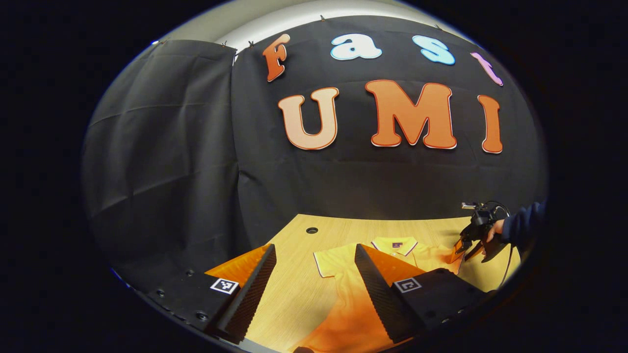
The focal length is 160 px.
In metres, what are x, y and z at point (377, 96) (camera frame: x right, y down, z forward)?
(0.257, -0.379, 0.509)

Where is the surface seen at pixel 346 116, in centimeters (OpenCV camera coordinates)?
(13.7, -29.4, 59.1)

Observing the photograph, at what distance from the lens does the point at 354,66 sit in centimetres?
50.1

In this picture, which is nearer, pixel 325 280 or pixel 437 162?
pixel 325 280

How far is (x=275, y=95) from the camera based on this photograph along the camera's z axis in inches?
26.90

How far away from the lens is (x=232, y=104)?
0.730 m

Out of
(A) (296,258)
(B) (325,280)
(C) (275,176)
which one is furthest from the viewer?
(C) (275,176)

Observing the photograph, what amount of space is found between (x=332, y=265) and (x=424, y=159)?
0.534 m

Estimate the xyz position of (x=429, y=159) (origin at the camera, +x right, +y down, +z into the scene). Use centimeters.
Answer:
(44.7, -8.8, 48.0)

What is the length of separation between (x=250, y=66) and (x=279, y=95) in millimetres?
380

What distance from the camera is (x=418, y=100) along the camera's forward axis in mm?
444

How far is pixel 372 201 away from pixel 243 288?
655 millimetres

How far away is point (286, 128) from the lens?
2.324ft

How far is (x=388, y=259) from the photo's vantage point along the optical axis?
0.106m

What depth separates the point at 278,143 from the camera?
75.4 cm

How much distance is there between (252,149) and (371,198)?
2.114 feet

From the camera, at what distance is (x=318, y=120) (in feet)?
2.111

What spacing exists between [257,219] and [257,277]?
31.04 inches

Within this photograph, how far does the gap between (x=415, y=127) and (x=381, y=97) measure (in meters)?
0.188

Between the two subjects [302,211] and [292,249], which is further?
[302,211]

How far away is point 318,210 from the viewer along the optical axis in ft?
2.490

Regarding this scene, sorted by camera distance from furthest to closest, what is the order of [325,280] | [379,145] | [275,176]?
[275,176] → [379,145] → [325,280]

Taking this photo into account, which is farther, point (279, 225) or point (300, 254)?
point (279, 225)
